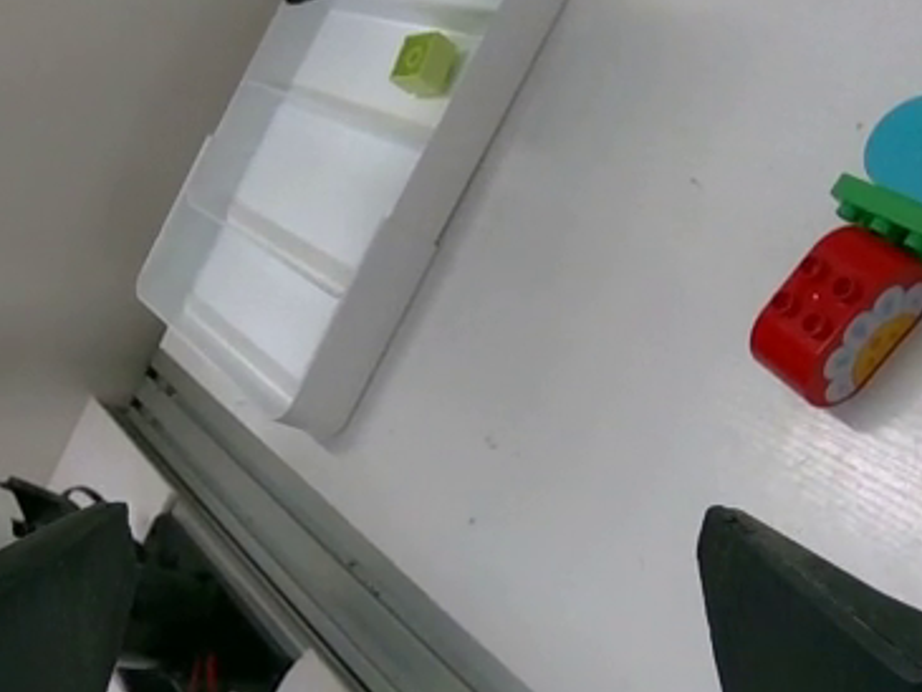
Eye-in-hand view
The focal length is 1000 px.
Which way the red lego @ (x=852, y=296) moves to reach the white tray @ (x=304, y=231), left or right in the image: left.
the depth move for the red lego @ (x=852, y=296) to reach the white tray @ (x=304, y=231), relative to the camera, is farther
